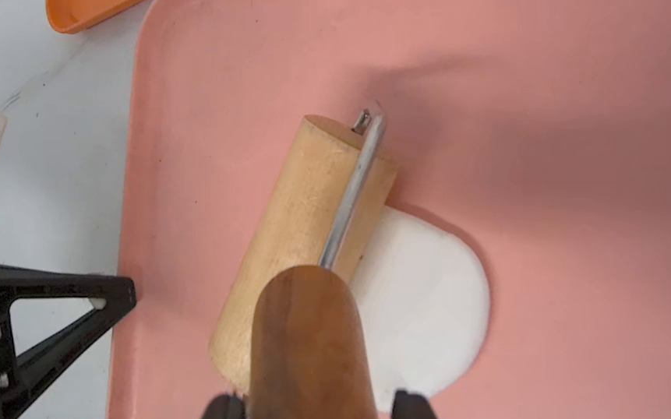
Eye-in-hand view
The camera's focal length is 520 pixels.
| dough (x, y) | <429, 304> |
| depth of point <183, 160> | 27.3 centimeters |
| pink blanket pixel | no pink blanket visible |
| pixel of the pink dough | not in view |
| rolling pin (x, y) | <298, 224> |
